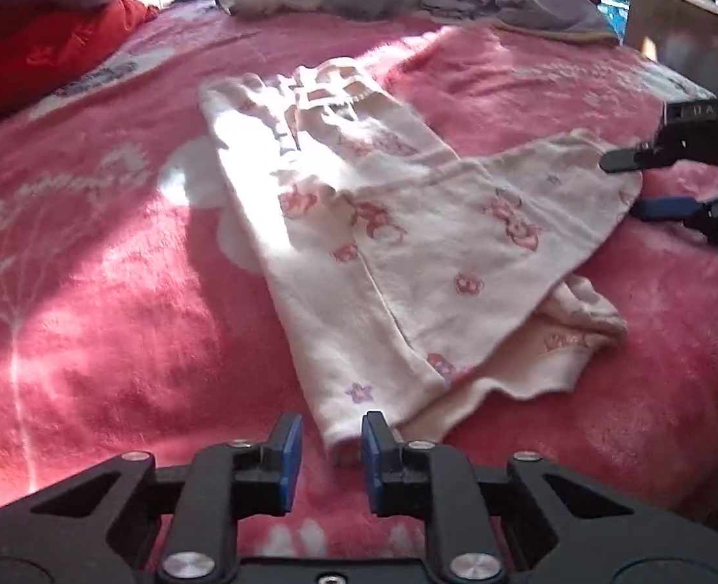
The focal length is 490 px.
point (150, 204) depth: 12 inches.
camera depth of point (470, 412): 7 inches.
more distant of point (261, 506) / point (240, 208): Point (240, 208).
camera range gap point (31, 453) over point (112, 575): 5 inches.
point (348, 264) depth from viewpoint: 9 inches.
